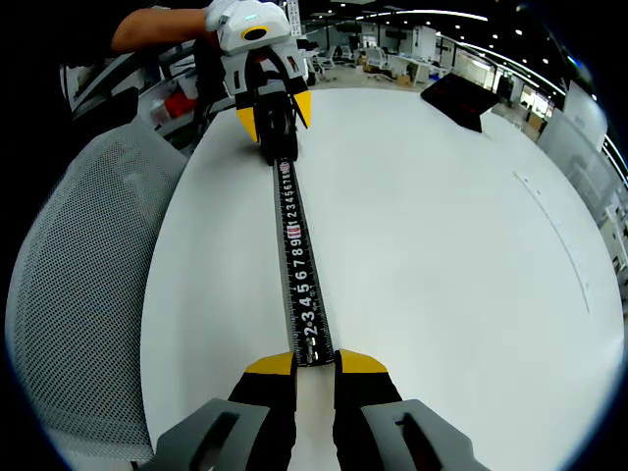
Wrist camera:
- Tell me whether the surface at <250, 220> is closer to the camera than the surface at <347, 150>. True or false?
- true
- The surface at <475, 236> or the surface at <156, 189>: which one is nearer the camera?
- the surface at <475, 236>
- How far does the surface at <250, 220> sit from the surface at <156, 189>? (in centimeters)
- 19.5 cm
